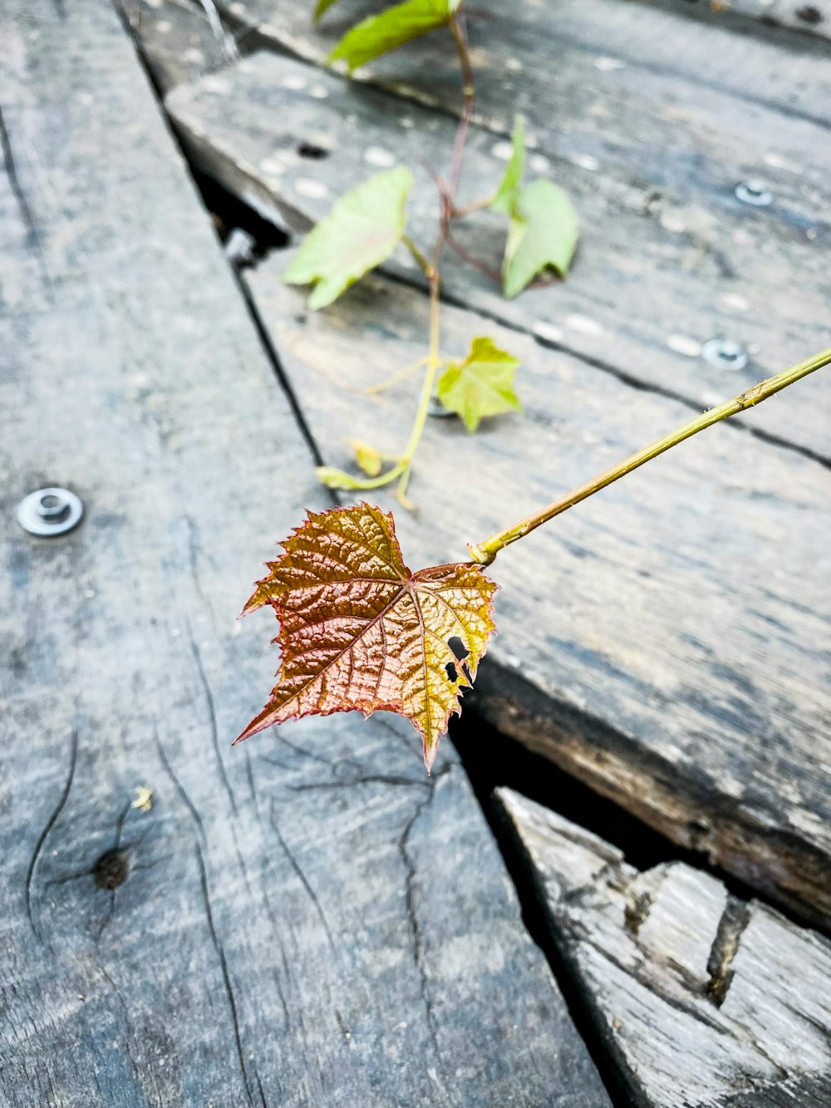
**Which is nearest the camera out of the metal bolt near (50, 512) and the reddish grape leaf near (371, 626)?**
The reddish grape leaf

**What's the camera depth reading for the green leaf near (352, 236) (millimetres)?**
379 millimetres

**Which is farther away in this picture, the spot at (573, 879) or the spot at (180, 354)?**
The spot at (180, 354)

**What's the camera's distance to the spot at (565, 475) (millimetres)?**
358 millimetres

